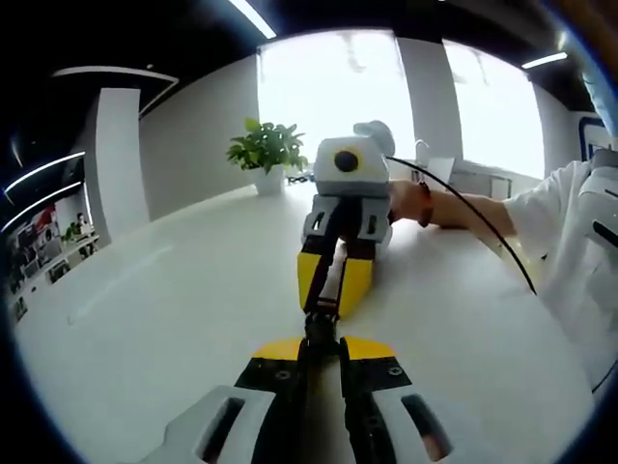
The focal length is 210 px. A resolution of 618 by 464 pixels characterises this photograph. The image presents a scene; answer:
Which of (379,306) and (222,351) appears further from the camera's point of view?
(379,306)

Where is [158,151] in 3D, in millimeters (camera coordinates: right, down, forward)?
(-2577, -1483, 2322)

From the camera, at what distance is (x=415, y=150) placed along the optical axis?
187.0 cm

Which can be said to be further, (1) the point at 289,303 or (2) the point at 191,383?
(1) the point at 289,303

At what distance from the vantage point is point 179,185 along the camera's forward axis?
8.251ft

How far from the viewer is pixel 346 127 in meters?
1.996

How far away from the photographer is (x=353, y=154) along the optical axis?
0.163m

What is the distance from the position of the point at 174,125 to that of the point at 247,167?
2.672 metres

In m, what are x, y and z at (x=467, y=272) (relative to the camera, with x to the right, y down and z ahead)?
(0.170, 0.033, 0.186)

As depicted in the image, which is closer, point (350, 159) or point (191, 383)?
point (191, 383)

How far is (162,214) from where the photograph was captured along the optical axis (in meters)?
2.776

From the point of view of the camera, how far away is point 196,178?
96.06 inches

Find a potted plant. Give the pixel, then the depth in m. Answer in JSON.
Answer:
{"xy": [266, 155], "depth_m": 0.752}

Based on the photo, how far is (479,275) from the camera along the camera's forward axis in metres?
0.175

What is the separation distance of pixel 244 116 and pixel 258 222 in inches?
91.41

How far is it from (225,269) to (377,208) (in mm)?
206

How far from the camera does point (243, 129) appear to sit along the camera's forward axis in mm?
2120

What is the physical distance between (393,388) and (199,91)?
3.330 meters

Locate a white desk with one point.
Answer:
(145, 309)
